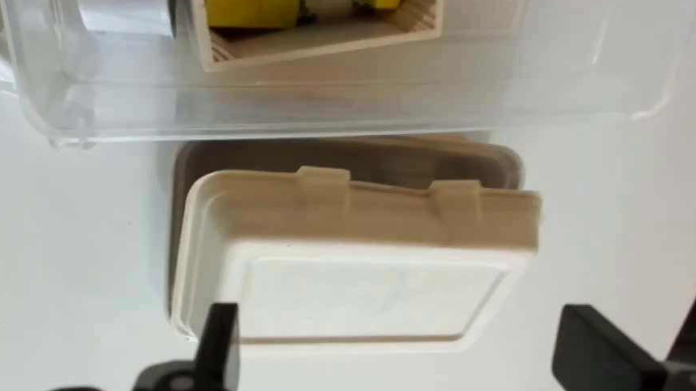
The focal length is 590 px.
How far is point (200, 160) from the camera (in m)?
0.39
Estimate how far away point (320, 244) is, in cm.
32.0
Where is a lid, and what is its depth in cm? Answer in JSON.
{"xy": [361, 266], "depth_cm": 34.1}
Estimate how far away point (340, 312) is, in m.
0.37
